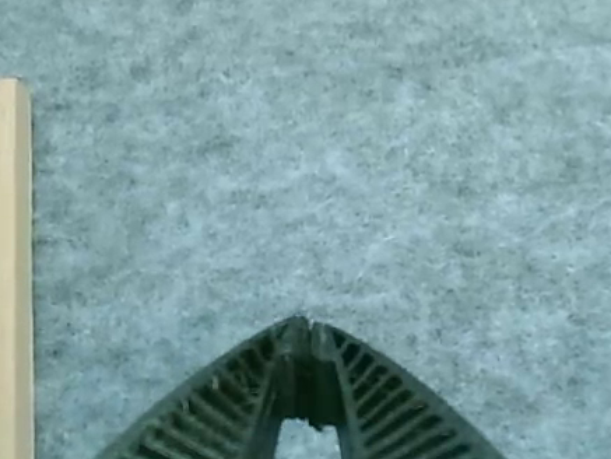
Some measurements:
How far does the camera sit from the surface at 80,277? I'd say 16.9 cm.
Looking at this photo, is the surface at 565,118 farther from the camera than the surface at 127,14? no
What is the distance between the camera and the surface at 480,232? Roughly 16.0 cm from the viewpoint.
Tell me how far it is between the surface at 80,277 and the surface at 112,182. My estimate is 2.7 cm.
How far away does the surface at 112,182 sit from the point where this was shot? I'd say 17.8 cm.
